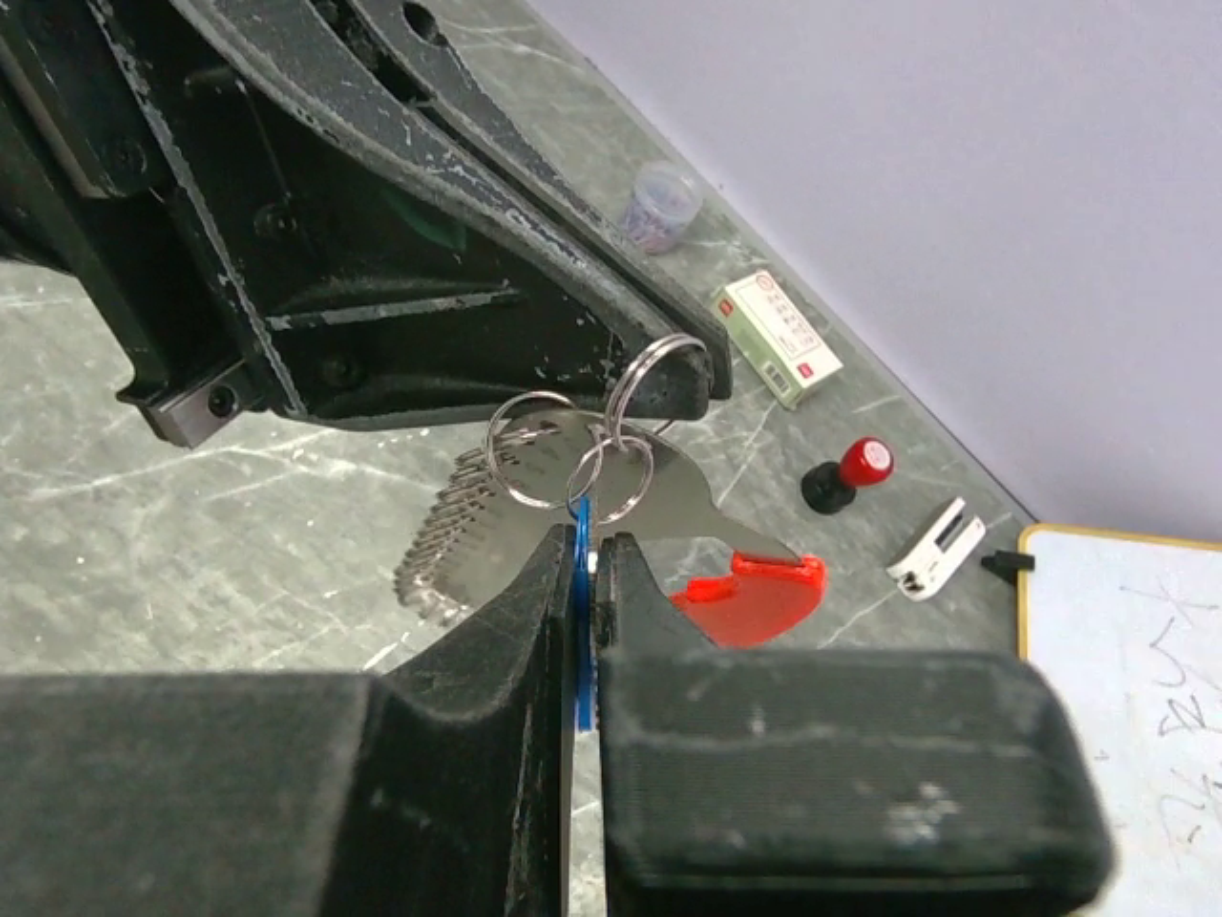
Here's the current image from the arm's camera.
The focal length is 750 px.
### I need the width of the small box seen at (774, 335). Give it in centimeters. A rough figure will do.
6 cm.

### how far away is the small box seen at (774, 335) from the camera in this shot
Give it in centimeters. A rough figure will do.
63 cm.

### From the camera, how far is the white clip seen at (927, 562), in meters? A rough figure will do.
0.60 m.

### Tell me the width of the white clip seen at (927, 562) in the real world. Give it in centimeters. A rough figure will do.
4 cm.

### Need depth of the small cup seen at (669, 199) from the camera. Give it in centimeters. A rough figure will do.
63 cm.

